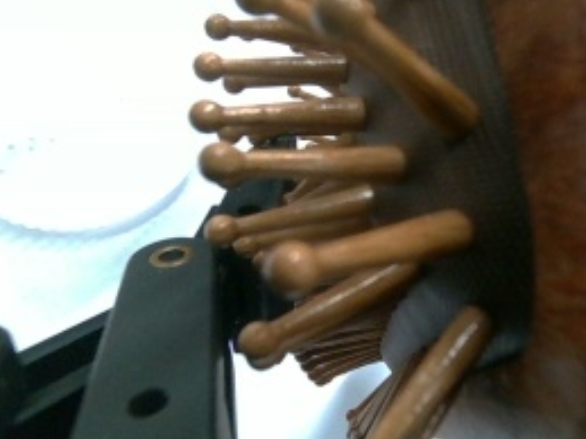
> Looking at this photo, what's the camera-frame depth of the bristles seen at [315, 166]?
about 7.9 centimetres
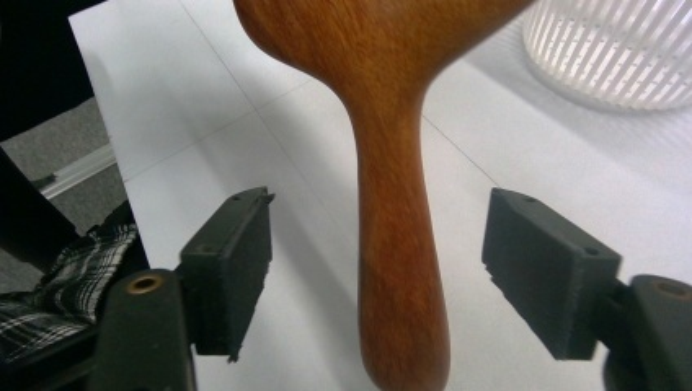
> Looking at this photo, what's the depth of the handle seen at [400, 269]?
about 10.8 centimetres
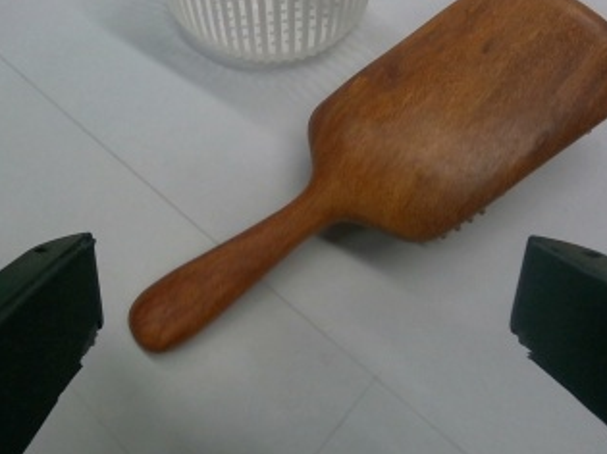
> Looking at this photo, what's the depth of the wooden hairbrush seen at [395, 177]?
about 17.1 centimetres
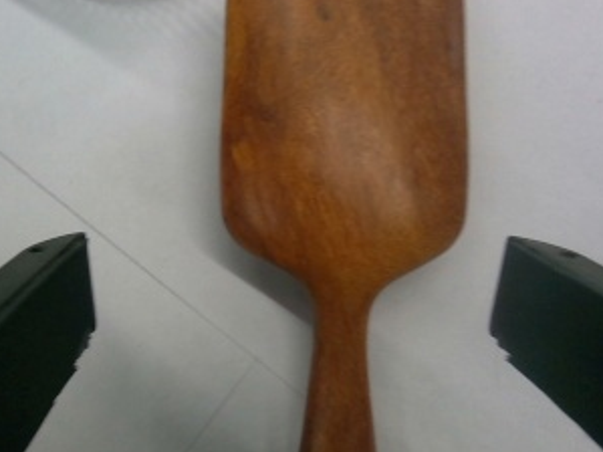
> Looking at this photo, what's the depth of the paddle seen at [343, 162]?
about 14.0 centimetres
